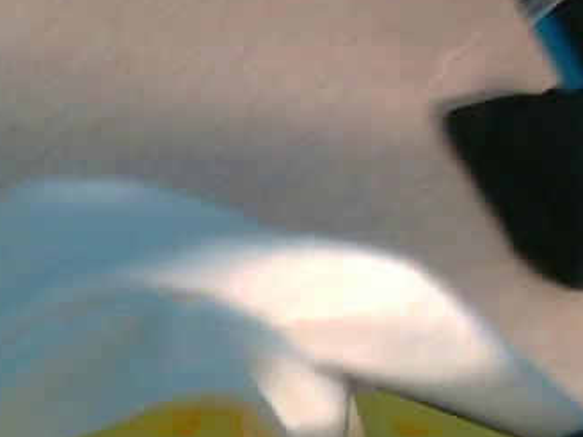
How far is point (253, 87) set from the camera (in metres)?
0.469

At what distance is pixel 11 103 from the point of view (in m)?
0.369

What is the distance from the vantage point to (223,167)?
0.424m

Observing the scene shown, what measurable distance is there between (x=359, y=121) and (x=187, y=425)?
17.48 inches

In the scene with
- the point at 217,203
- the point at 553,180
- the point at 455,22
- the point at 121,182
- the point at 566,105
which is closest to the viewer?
the point at 121,182

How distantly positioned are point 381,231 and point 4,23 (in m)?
0.268

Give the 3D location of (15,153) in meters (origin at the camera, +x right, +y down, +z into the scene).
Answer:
(-0.144, -0.034, 0.358)

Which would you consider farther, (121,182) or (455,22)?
(455,22)

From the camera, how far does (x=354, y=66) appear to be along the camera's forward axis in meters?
0.536

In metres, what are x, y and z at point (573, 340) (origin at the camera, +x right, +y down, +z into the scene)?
(0.209, 0.090, 0.521)

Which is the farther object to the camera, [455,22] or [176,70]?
[455,22]

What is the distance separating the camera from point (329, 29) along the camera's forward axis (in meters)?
0.543

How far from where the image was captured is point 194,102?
1.431 ft

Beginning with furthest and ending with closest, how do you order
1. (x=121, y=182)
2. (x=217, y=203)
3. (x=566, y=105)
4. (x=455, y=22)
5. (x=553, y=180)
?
(x=455, y=22)
(x=566, y=105)
(x=553, y=180)
(x=217, y=203)
(x=121, y=182)

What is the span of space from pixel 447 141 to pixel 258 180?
0.191m

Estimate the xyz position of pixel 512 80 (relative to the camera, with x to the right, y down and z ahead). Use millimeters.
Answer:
(210, -131, 650)

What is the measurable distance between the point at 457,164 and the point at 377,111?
3.11 inches

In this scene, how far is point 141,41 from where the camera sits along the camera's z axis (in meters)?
0.436

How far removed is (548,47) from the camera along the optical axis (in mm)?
772

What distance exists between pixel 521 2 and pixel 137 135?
21.50 inches

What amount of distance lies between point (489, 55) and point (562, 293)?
0.241m

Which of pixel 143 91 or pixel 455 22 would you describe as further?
pixel 455 22

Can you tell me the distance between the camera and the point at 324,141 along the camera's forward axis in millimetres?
481
